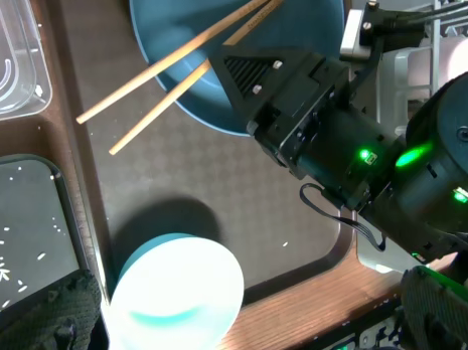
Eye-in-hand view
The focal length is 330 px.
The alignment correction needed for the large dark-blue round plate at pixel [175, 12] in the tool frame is 6 cm to the left and 7 cm up.
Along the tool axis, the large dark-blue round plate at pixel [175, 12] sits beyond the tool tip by 25 cm.
